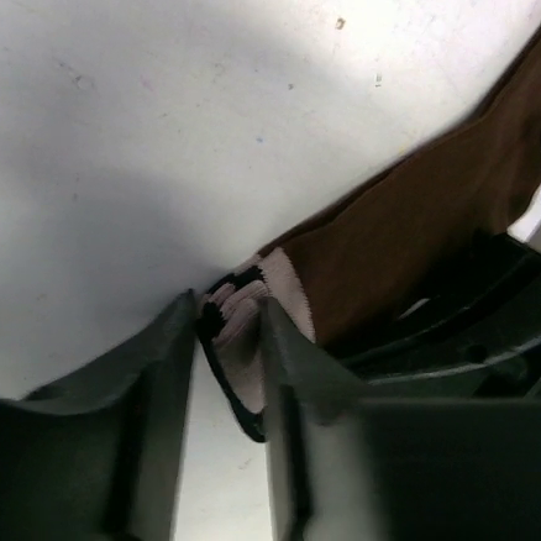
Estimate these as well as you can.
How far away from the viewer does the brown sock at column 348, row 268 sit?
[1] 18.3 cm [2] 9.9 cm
[1] 18.3 cm
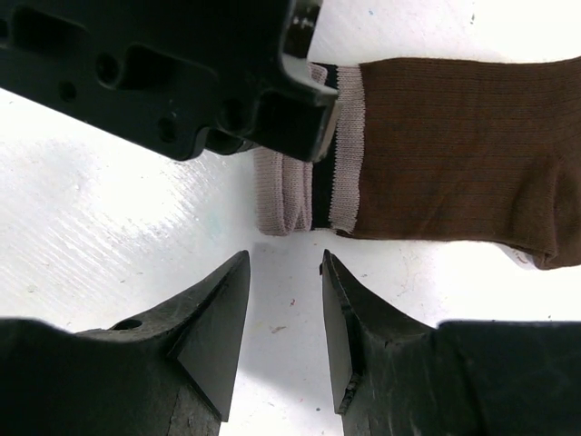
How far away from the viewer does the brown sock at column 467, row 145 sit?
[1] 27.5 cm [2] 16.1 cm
[2] 16.1 cm
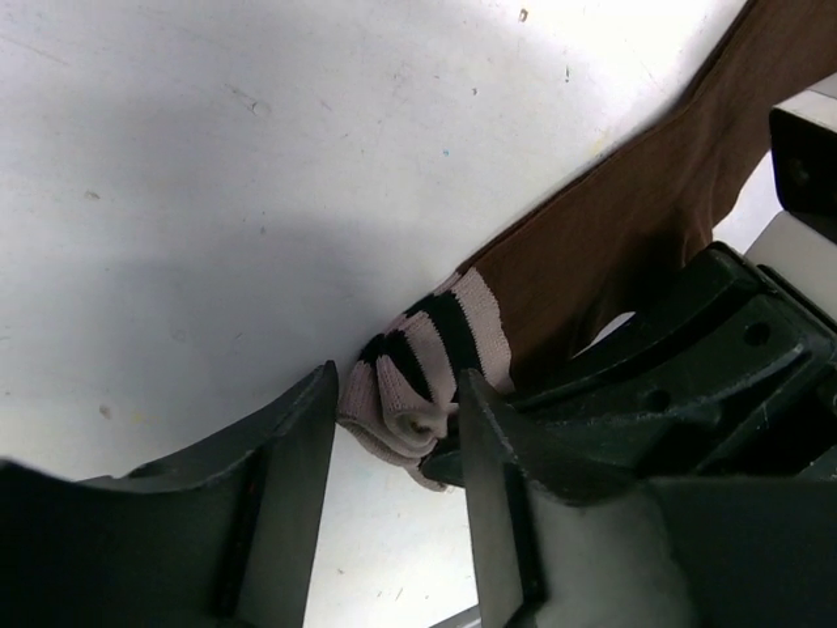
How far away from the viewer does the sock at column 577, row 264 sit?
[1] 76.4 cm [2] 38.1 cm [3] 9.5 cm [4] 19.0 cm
[4] 19.0 cm
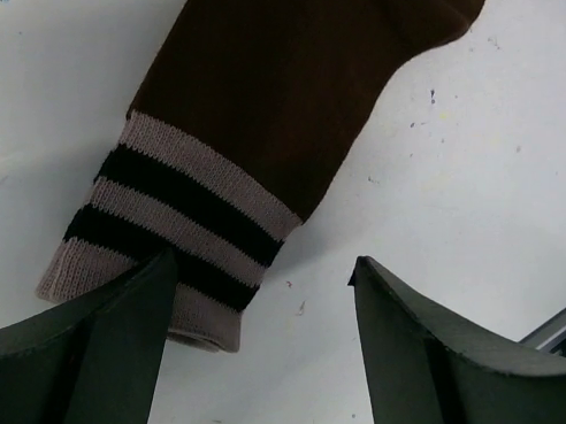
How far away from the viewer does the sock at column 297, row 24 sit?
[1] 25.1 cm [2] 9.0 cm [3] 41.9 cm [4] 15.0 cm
[4] 15.0 cm
